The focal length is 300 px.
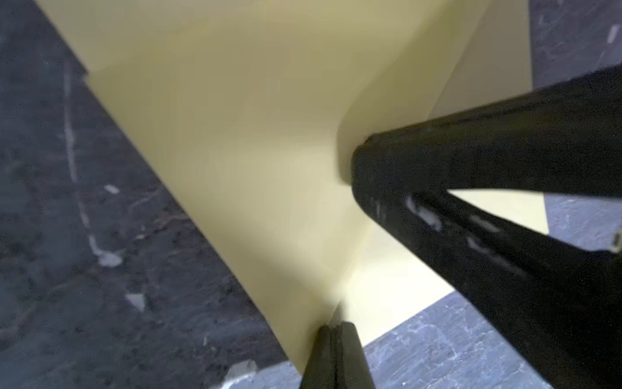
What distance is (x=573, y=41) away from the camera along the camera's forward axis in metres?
0.082

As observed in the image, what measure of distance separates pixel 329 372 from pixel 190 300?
0.038 m

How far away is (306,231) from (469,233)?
0.039m

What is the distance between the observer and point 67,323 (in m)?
0.071

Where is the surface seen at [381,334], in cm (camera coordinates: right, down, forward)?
(2.6, 4.7, 10.8)

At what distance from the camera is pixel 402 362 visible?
0.121 metres

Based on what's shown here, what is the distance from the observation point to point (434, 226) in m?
0.063

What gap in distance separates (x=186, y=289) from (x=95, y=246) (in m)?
0.021

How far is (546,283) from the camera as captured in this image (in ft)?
0.192

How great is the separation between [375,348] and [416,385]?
0.129ft

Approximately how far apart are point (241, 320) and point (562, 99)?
0.283 ft

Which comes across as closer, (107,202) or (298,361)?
(107,202)

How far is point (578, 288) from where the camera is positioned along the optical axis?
59mm

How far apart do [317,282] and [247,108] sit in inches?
1.96

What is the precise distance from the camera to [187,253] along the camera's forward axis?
0.239 ft

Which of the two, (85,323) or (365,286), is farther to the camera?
(365,286)

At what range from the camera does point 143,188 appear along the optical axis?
6.4 centimetres

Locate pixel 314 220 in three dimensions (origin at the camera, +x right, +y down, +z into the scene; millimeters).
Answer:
(1, 6, 78)

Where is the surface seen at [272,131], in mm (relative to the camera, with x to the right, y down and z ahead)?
(-8, -13, 66)

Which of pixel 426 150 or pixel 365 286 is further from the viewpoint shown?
pixel 365 286

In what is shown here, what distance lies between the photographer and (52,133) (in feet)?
0.182
